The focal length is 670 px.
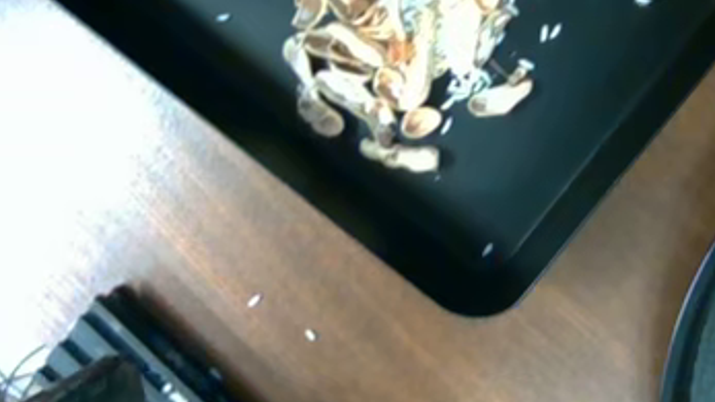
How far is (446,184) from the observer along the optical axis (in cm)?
30.2

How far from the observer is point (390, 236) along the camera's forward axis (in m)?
0.294

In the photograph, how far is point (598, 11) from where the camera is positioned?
0.869 ft

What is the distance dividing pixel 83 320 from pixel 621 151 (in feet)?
0.898

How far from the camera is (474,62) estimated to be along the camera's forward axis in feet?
0.934

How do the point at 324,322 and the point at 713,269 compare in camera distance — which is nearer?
the point at 713,269

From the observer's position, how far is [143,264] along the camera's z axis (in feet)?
1.200

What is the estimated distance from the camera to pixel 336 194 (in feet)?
0.972

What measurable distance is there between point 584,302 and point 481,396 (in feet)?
0.224

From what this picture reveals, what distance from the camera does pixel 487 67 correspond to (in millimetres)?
284

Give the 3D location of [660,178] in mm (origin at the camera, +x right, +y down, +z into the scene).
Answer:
(130, -9, 272)

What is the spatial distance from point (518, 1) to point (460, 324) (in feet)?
0.493

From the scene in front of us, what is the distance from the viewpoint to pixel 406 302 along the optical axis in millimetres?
322

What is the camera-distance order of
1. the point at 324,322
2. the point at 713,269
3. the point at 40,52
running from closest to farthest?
the point at 713,269 → the point at 324,322 → the point at 40,52

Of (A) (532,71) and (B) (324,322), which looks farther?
(B) (324,322)

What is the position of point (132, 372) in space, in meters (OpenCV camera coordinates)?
(-0.030, 0.024, 0.102)

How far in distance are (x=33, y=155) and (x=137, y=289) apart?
87mm
